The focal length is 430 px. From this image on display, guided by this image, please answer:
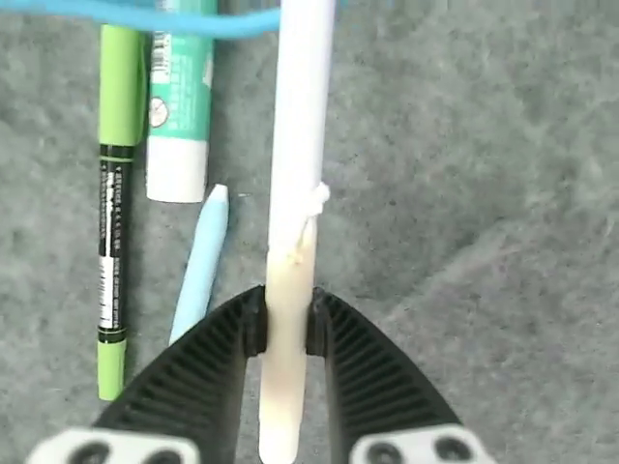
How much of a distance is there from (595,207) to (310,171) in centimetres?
12.7

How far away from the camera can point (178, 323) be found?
6.86 inches

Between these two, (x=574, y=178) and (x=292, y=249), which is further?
(x=574, y=178)

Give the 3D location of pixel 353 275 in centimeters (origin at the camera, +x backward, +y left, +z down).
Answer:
(-17.9, -1.4, 1.8)

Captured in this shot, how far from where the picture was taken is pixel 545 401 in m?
0.190

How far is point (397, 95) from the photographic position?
16.8cm

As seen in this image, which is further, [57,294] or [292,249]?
[57,294]

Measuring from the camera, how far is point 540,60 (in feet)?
0.548

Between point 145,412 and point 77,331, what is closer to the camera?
point 145,412

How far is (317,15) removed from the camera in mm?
110

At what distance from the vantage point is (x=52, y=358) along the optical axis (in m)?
0.181

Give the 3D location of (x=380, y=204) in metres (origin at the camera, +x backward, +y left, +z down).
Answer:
(-0.174, -0.025, -0.011)

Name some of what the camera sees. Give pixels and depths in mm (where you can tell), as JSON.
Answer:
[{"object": "light blue pen", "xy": [200, 267], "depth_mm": 172}, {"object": "green pen", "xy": [114, 192], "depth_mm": 164}, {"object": "blue cord", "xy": [192, 17]}, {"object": "teal-and-white glue stick", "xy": [178, 116], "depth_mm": 155}, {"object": "pale pen", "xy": [298, 145], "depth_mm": 117}]

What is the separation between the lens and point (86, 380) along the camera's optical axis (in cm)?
18.3

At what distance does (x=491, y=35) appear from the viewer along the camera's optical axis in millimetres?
165

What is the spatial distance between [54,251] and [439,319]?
15.8cm

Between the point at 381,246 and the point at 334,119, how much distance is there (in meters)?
0.054

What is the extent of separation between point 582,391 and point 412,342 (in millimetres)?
79
